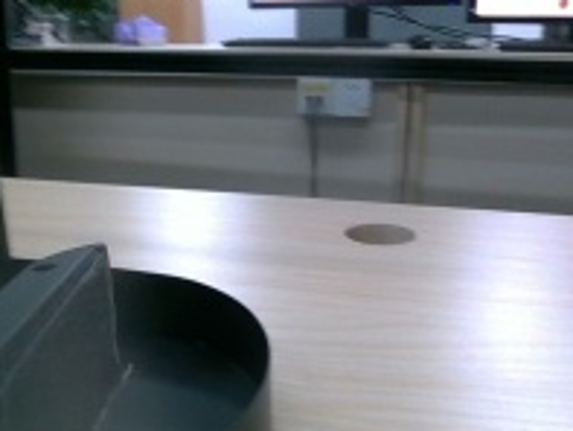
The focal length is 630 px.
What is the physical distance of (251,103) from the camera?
1490mm

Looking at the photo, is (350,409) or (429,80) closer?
(350,409)

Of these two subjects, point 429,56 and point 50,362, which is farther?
point 429,56

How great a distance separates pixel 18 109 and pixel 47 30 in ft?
0.885

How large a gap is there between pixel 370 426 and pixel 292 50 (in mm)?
1227

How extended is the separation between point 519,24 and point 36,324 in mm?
1675

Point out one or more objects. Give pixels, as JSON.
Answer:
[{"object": "tray", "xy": [251, 362]}]

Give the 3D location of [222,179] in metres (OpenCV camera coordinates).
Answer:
(-0.155, -0.088, 1.567)

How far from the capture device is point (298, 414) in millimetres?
230

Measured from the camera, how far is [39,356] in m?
0.075

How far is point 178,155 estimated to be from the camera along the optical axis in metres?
1.583

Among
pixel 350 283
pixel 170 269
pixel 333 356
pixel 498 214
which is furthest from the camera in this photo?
pixel 498 214

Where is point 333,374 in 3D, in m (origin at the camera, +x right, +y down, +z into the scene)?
(0.019, 0.065, 0.257)

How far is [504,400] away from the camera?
0.778ft

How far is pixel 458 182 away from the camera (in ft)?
4.542

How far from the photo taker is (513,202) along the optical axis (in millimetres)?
1342

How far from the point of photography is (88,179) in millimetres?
1686

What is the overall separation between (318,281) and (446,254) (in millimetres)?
94
